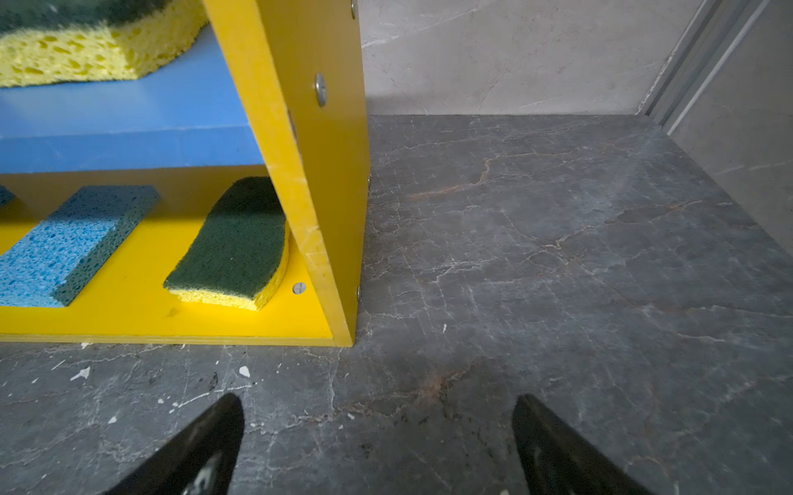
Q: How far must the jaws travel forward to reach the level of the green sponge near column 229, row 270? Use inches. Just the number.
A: 4.0
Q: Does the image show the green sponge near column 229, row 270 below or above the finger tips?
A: above
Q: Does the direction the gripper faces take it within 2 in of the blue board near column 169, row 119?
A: no
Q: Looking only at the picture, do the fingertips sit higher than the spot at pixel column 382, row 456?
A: yes
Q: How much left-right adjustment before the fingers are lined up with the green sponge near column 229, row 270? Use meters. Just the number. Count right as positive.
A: -0.099
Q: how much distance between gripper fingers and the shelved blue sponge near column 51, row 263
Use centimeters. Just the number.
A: 28.1
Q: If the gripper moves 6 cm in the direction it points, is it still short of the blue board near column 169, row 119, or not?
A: no
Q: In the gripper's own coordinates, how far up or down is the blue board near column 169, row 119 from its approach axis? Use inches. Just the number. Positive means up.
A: 3.2
